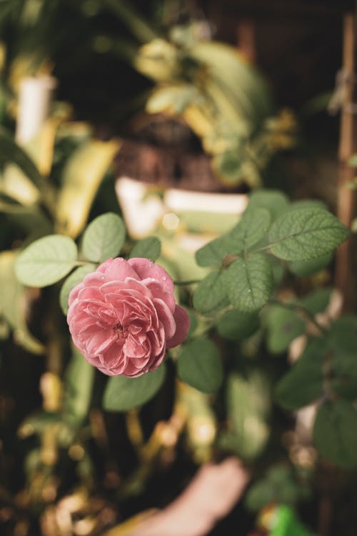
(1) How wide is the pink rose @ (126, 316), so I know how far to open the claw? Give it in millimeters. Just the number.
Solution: 65
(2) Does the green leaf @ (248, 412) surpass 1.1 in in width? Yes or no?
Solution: yes
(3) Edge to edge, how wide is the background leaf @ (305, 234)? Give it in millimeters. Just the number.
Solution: 28
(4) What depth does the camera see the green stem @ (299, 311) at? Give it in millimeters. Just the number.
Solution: 572
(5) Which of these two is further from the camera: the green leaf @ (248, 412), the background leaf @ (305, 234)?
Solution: green leaf
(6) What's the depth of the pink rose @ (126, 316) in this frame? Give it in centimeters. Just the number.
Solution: 40.2
